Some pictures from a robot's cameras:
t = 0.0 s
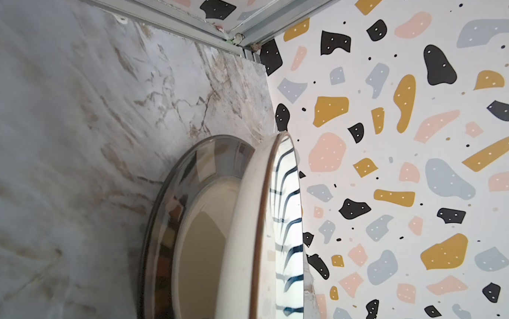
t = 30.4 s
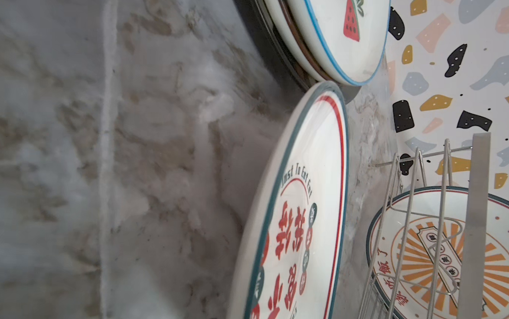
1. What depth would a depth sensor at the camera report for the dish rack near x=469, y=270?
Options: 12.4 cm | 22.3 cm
22.3 cm
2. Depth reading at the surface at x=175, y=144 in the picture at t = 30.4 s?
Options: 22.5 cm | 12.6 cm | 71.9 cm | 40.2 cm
12.6 cm
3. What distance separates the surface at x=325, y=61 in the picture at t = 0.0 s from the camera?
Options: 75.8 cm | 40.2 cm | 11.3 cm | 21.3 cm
40.2 cm
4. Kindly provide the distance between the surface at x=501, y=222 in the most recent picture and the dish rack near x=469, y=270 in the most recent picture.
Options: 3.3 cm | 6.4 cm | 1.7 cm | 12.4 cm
12.4 cm
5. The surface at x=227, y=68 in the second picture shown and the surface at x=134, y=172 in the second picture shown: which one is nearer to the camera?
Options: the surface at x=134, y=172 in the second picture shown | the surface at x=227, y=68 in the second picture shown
the surface at x=134, y=172 in the second picture shown
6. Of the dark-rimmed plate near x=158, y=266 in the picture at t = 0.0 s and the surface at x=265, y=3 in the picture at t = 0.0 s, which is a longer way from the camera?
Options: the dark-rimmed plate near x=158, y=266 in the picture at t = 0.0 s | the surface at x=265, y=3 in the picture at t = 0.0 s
the surface at x=265, y=3 in the picture at t = 0.0 s
